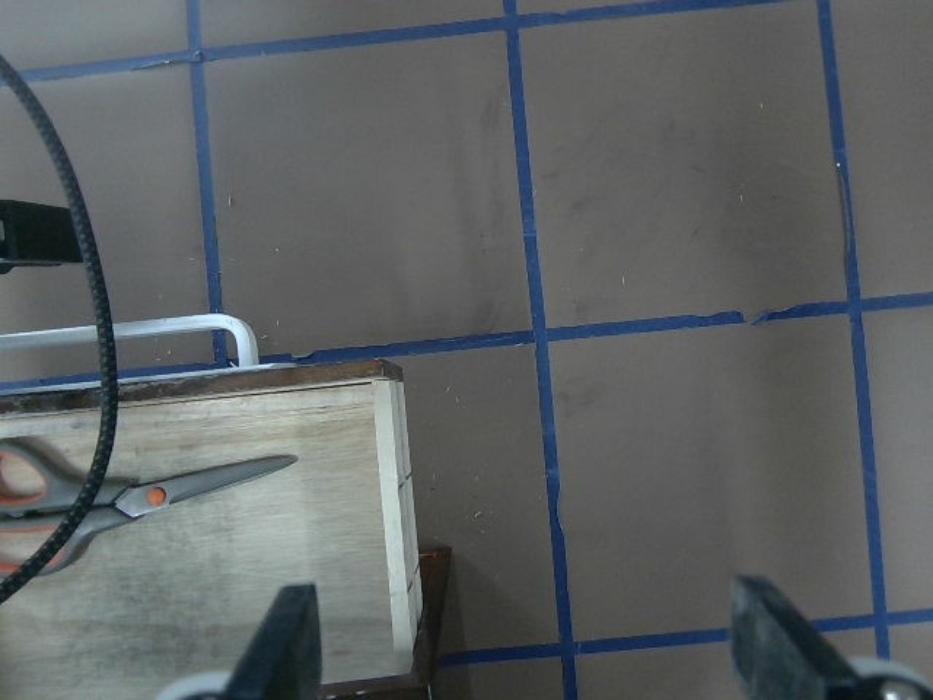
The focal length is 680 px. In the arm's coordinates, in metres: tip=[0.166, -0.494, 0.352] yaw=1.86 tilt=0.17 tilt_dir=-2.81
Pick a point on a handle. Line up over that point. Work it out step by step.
Handle: at (21, 533)
Spot straight below the gripper: (494, 456)
Offset right in the image ~ -0.279 m
Offset up in the image ~ -0.027 m
Image right, in the arm's axes = (cos(yaw), sin(yaw)) = (cos(1.86), sin(1.86)) = (-0.285, 0.958)
Image up, in the arm's axes = (-sin(yaw), cos(yaw)) = (-0.958, -0.285)
Move = offset right * image right + offset up * image up = -0.279 * (-0.285, 0.958) + (-0.027) * (-0.958, -0.285) = (0.105, -0.260) m
Goal = tip + move = (0.166, -0.494) + (0.105, -0.260) = (0.271, -0.754) m
Distance to move = sqrt(0.105**2 + (-0.260)**2) = 0.280 m
Already lined up (within 0.02 m)? 0.280 >= 0.02, so no
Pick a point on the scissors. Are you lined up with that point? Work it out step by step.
Scissors: at (37, 489)
Spot straight below the gripper: (494, 456)
Offset right in the image ~ -0.269 m
Offset up in the image ~ -0.001 m
Image right, in the arm's axes = (cos(yaw), sin(yaw)) = (cos(1.86), sin(1.86)) = (-0.285, 0.958)
Image up, in the arm's axes = (-sin(yaw), cos(yaw)) = (-0.958, -0.285)
Move = offset right * image right + offset up * image up = -0.269 * (-0.285, 0.958) + (-0.001) * (-0.958, -0.285) = (0.078, -0.257) m
Goal = tip + move = (0.166, -0.494) + (0.078, -0.257) = (0.244, -0.751) m
Distance to move = sqrt(0.078**2 + (-0.257)**2) = 0.269 m
Lined up (within 0.02 m)? 0.269 >= 0.02, so no
